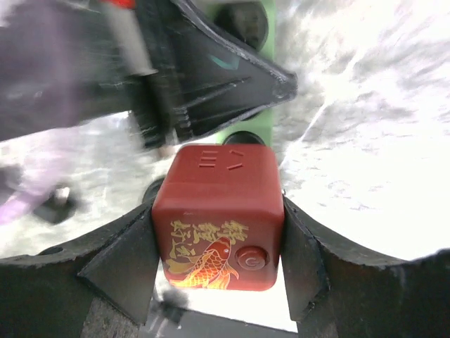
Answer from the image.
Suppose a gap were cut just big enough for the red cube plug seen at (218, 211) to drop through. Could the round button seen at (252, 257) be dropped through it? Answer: yes
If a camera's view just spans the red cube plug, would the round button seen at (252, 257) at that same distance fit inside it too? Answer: yes
